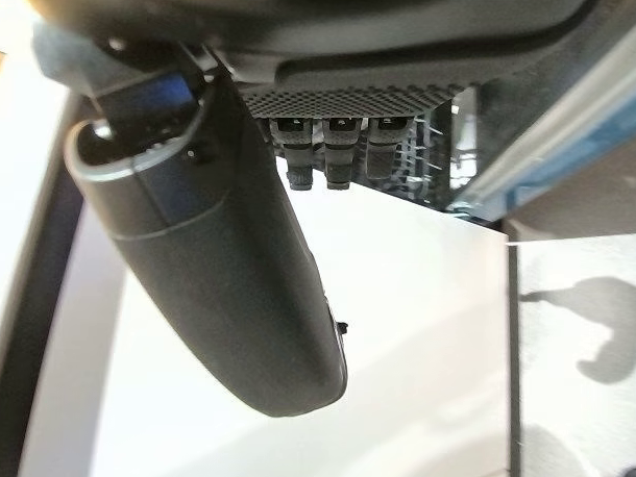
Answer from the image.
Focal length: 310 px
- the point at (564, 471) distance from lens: 59cm.
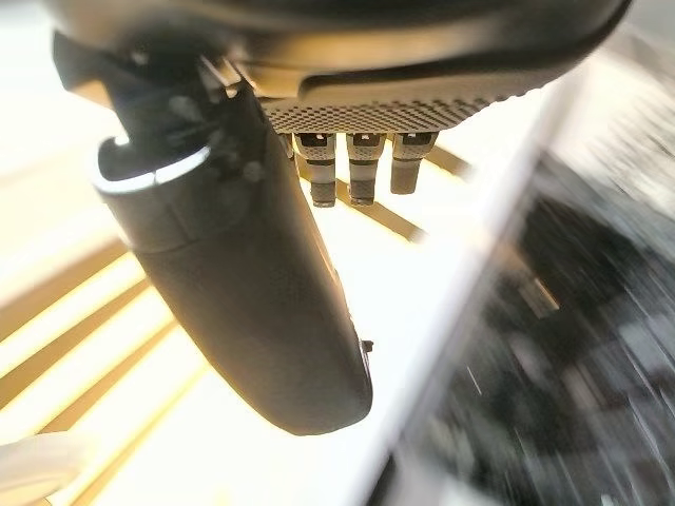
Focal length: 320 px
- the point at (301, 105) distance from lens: 7cm.
